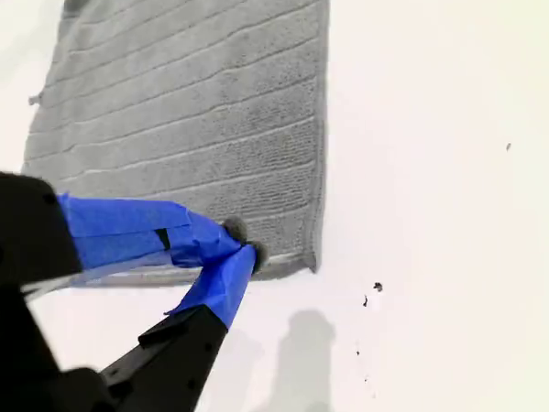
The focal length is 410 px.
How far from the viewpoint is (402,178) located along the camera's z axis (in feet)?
0.616

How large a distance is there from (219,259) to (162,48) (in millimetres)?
267

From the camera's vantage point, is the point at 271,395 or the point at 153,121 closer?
the point at 271,395

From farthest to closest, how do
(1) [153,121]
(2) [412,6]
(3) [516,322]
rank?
(1) [153,121]
(2) [412,6]
(3) [516,322]

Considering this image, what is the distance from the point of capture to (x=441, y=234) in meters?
0.171

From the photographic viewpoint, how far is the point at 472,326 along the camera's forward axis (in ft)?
0.505

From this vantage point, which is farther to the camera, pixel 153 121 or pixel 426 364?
pixel 153 121

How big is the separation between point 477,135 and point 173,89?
0.213 meters

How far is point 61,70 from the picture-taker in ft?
1.387

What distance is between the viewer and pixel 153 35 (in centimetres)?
35.3

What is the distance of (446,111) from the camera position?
0.189m

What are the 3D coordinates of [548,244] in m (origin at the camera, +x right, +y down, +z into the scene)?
(0.100, 0.014, 0.150)

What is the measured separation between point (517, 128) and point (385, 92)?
6.4cm

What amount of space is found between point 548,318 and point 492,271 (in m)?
0.023

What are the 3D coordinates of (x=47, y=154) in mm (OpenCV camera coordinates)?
(-201, -46, 371)

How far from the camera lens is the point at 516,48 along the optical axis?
181mm

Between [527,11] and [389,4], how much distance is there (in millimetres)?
71

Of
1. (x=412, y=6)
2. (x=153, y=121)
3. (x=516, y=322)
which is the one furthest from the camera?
(x=153, y=121)

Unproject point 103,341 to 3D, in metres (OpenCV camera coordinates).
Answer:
(-0.100, 0.079, 0.243)

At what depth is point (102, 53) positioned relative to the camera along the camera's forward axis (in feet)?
1.273

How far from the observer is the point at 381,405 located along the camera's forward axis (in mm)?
159

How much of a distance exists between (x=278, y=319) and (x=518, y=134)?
0.427 ft

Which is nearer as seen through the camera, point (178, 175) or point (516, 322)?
point (516, 322)
